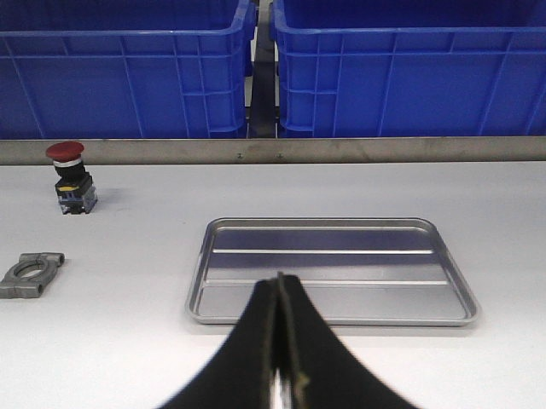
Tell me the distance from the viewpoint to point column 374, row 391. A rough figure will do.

Point column 374, row 391 appears at a camera distance of 6 centimetres.

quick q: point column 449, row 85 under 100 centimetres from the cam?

Yes

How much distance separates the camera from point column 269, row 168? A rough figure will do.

By my estimate, point column 269, row 168 is 58 centimetres from the camera.

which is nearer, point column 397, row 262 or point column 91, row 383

Weighing point column 397, row 262 against point column 91, row 383 for camera distance, the nearer is point column 91, row 383.

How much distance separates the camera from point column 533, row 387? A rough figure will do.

Point column 533, row 387 has a depth from the camera of 29 centimetres.

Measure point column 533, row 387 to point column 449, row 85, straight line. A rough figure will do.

Point column 533, row 387 and point column 449, row 85 sit about 37 centimetres from each other.

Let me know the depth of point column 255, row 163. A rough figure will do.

In this image, the depth of point column 255, row 163 is roughly 61 centimetres.

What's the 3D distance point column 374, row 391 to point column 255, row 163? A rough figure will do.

In the real scene, point column 374, row 391 and point column 255, row 163 are separated by 55 centimetres, point to point.

